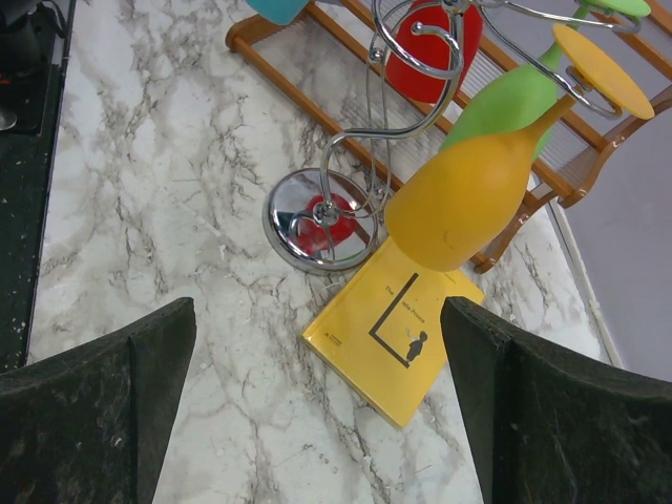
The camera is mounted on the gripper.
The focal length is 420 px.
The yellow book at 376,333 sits 34 cm from the gripper's fingertips.
